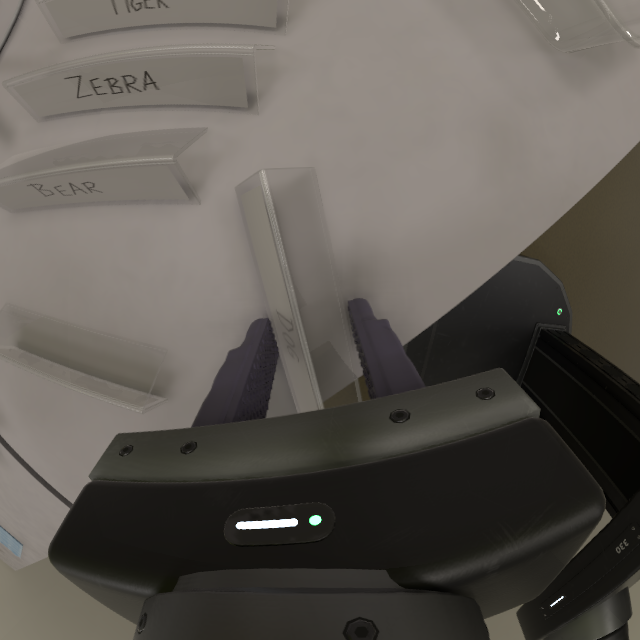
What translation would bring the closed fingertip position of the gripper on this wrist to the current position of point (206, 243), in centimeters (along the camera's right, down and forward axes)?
(-6.3, -5.0, -0.7)

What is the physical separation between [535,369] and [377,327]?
33.28 inches

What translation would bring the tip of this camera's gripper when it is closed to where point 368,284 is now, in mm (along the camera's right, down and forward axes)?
(34, -26, 5)

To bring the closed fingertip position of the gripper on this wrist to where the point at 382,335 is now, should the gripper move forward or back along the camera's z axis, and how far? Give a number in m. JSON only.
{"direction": "back", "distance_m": 0.057}

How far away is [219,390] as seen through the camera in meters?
0.11

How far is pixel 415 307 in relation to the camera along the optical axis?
19.6cm

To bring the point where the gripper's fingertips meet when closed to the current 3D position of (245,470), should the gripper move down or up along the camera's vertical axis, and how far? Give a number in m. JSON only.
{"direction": "down", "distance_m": 0.027}

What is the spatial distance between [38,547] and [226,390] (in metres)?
0.81

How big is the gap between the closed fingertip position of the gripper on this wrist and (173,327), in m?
0.09

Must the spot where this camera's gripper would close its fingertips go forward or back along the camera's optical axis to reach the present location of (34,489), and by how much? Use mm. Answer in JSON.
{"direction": "forward", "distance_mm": 98}

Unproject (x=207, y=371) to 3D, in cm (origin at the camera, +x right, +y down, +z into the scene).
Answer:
(-7.7, 3.5, 21.0)

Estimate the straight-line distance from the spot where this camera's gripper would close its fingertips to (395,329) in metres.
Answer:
0.06

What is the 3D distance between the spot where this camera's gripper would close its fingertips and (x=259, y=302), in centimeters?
3.6

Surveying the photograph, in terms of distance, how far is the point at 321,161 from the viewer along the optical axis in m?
0.16

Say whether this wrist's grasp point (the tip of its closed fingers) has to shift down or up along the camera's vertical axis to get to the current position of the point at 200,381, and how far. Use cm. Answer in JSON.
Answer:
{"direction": "down", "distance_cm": 3.9}

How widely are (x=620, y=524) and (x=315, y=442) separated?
414 mm

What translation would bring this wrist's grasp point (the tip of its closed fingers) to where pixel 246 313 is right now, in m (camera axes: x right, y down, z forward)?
(-0.041, -0.008, 0.010)

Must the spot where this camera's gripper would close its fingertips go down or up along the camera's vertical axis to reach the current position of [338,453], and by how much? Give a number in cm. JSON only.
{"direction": "down", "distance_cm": 2.2}

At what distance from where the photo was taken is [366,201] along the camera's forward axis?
0.17 m

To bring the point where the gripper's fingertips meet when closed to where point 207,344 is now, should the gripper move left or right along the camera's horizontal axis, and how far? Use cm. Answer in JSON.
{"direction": "left", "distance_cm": 7.0}
